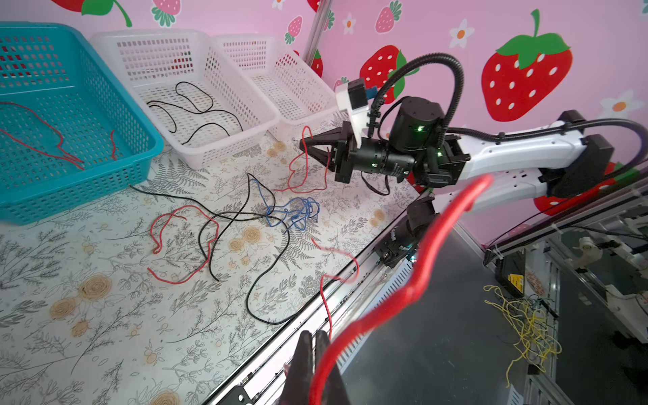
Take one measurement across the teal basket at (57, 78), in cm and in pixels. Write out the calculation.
Real size ≈ 32.9 cm
Edges: (81, 35), (81, 204)
Apparent size = 204 - 35 = 169 px
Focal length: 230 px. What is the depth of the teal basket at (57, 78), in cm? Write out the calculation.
Depth = focal length * real size / apparent size = 230 * 32.9 / 169 = 44.8 cm
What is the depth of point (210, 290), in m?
0.421
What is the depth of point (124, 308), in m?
0.362
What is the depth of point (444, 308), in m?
0.602
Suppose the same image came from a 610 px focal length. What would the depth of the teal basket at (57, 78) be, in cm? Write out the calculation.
Depth = focal length * real size / apparent size = 610 * 32.9 / 169 = 118.8 cm
